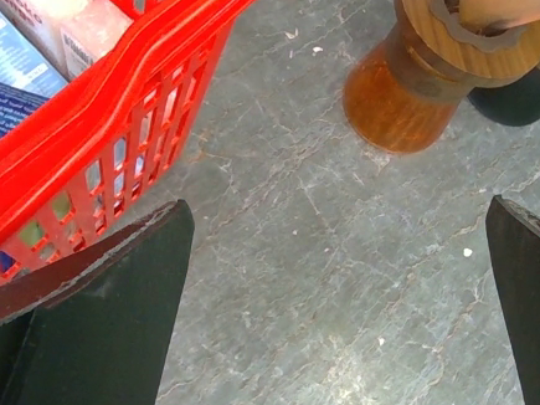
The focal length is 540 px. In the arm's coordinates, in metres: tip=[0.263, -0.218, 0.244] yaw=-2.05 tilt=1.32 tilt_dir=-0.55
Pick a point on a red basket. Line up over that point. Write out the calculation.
Red basket: at (36, 200)
Where the gripper would land: (249, 319)
Gap right in the image: about -0.078 m
Gap up in the image: about -0.002 m
Image right, in the arm's axes = (cos(yaw), sin(yaw)) = (cos(-2.05), sin(-2.05)) = (-0.461, -0.887)
Image up, in the arm's axes = (-sin(yaw), cos(yaw)) = (0.887, -0.461)
Move = gap right * image right + gap up * image up = -0.078 * (-0.461, -0.887) + (-0.002) * (0.887, -0.461) = (0.034, 0.070) m
Goal = tip + move = (0.263, -0.218) + (0.034, 0.070) = (0.297, -0.148) m
Length of the move = sqrt(0.034^2 + 0.070^2) = 0.078 m
Lined up to begin with (within 0.02 m)? 0.078 >= 0.02, so no
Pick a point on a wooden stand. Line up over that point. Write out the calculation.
Wooden stand: at (409, 83)
Where the gripper would land: (249, 319)
Gap right in the image: about 0.084 m
Gap up in the image: about 0.140 m
Image right, in the arm's axes = (cos(yaw), sin(yaw)) = (cos(-2.05), sin(-2.05)) = (-0.461, -0.887)
Image up, in the arm's axes = (-sin(yaw), cos(yaw)) = (0.887, -0.461)
Move = gap right * image right + gap up * image up = 0.084 * (-0.461, -0.887) + 0.140 * (0.887, -0.461) = (0.085, -0.139) m
Goal = tip + move = (0.263, -0.218) + (0.085, -0.139) = (0.348, -0.357) m
Length of the move = sqrt(0.085^2 + (-0.139)^2) = 0.163 m
Lined up to begin with (within 0.02 m)? 0.163 >= 0.02, so no
